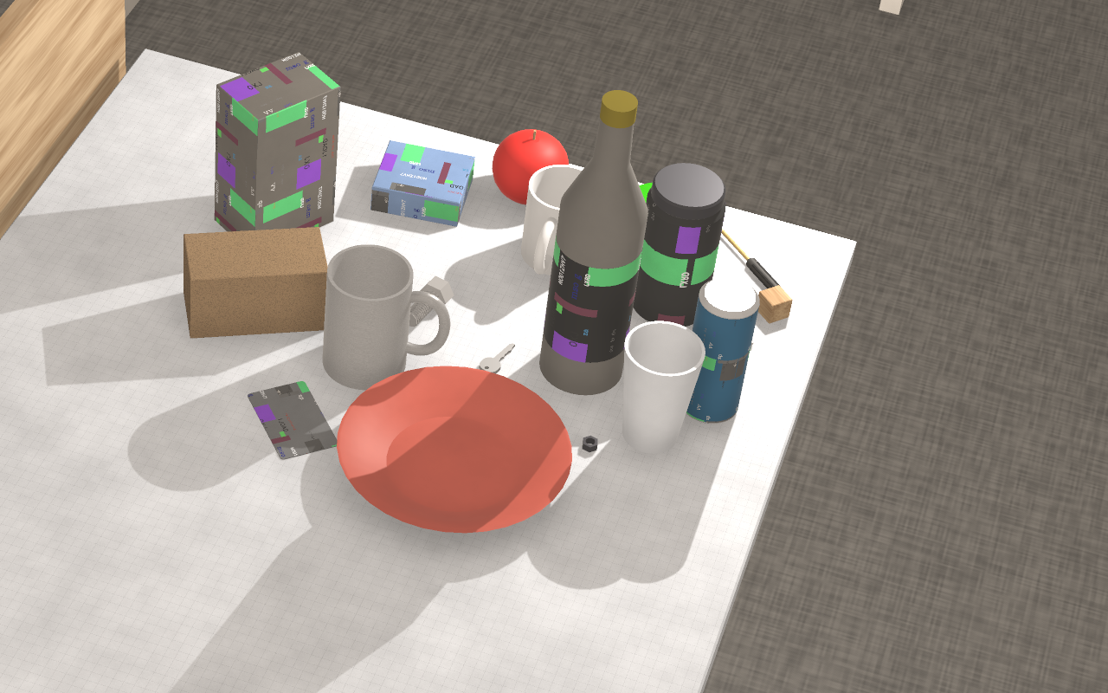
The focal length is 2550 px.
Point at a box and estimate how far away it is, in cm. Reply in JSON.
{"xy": [276, 147], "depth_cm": 230.7}
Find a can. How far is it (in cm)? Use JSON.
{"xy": [723, 347], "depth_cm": 220.5}
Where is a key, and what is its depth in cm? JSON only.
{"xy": [495, 361], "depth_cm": 229.9}
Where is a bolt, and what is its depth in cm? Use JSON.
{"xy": [435, 289], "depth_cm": 233.3}
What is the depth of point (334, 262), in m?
2.23
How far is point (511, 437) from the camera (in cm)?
222.7
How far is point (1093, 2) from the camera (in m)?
3.96
